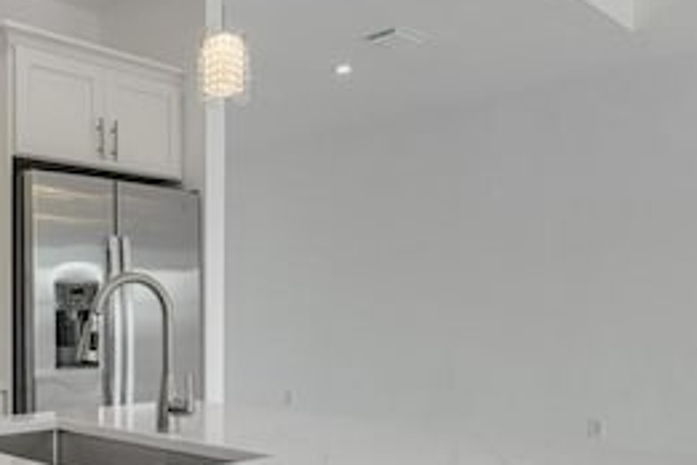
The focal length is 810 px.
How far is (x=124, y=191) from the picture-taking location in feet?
11.1

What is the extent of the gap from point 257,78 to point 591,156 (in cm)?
230

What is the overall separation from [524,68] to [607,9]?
0.95 meters

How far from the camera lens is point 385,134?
7060 mm

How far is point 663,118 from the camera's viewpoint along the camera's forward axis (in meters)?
5.83

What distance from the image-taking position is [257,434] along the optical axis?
1.74m

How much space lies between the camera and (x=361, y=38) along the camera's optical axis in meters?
4.95

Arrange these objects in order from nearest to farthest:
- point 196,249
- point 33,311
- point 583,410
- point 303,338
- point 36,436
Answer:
point 36,436 < point 33,311 < point 196,249 < point 583,410 < point 303,338

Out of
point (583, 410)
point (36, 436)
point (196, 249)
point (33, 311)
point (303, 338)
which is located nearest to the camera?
point (36, 436)

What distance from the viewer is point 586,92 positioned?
6151 mm

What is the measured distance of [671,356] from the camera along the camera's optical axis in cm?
567

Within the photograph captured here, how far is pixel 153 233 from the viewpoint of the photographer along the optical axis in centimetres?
347

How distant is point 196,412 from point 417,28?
129 inches

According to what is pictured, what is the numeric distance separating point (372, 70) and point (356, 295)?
7.08 ft

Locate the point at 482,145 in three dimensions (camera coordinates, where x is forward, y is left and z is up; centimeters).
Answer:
(658, -91, 61)

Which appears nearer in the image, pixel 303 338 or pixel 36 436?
pixel 36 436

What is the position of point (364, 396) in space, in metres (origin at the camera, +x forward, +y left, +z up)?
(6.99, -0.10, -1.40)

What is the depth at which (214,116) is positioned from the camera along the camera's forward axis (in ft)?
12.8

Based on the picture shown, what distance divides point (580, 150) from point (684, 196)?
0.73m

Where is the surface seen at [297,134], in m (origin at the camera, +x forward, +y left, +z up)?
(7.39, 0.50, 0.83)

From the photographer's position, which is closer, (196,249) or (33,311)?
(33,311)

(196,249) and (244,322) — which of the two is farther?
(244,322)

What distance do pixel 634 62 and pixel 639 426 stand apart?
2329 mm
